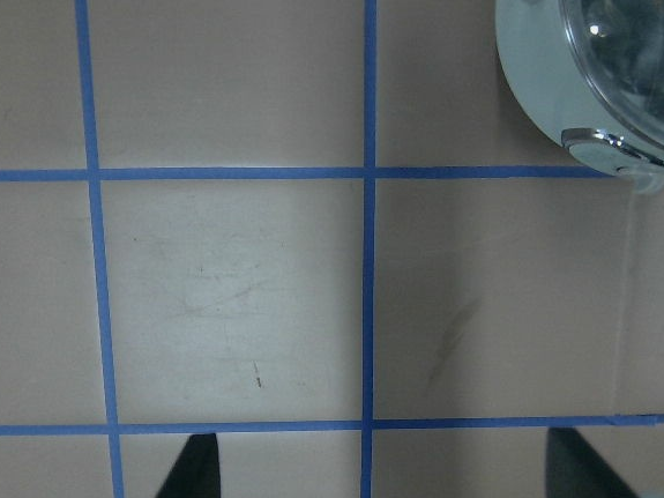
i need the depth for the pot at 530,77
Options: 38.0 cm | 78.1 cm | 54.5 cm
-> 38.0 cm
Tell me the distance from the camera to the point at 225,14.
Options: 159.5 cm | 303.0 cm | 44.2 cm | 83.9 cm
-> 44.2 cm
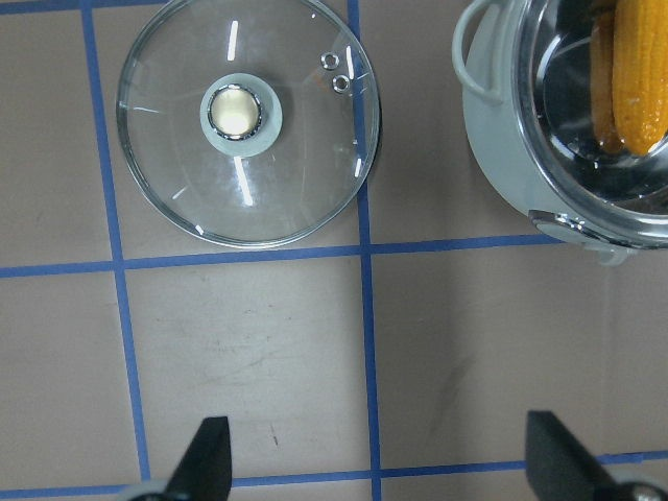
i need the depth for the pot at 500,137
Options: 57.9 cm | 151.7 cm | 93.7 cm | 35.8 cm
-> 35.8 cm
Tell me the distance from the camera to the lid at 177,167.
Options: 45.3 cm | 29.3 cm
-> 45.3 cm
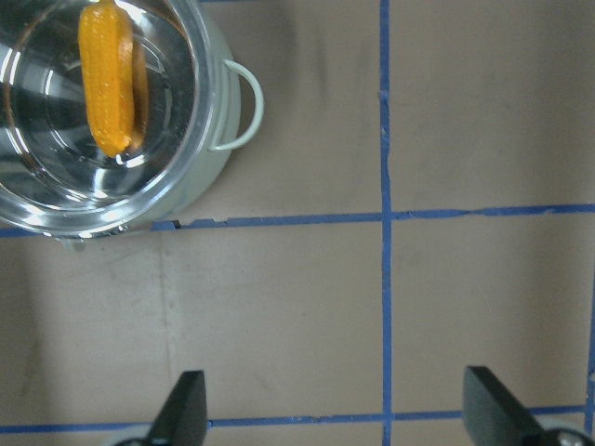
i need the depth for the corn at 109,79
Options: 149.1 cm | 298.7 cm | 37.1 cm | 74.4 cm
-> 37.1 cm
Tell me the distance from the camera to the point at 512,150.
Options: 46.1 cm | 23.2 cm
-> 46.1 cm
